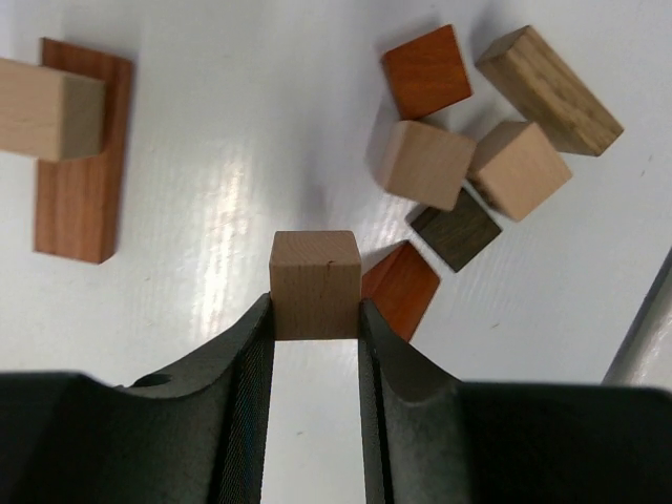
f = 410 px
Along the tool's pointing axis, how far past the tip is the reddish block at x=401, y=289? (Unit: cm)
~2.8 centimeters

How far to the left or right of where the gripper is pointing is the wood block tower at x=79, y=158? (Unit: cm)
9.1 centimeters left

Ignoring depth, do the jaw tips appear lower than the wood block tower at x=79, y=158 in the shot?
yes

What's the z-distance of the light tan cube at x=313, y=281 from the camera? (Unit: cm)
~12.8 centimeters

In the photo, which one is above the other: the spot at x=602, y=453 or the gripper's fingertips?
the gripper's fingertips

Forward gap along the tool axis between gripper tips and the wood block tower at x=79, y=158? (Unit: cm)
~4.3 centimeters

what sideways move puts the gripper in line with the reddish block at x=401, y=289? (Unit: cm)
3.7 centimeters right

